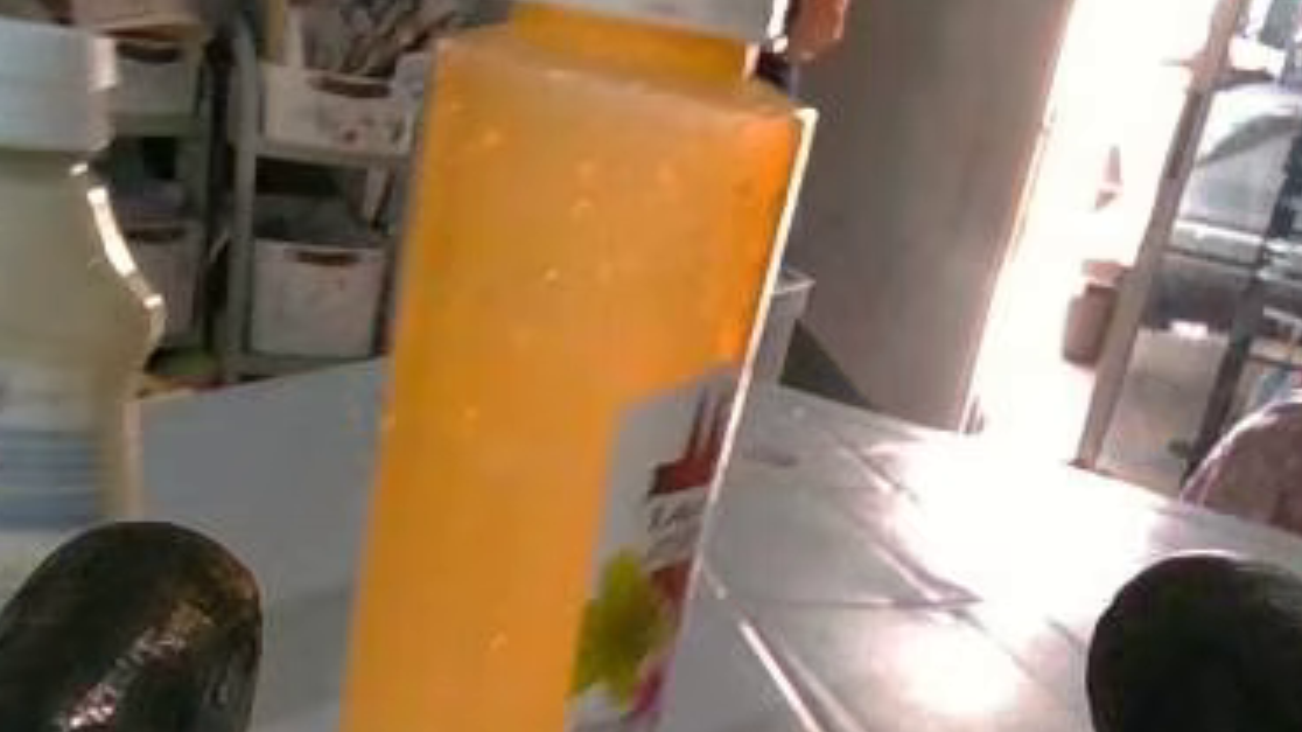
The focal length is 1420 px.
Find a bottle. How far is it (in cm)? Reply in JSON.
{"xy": [554, 457], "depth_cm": 19.0}
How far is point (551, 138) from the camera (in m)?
0.18
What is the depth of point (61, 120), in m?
0.23
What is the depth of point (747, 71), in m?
0.19
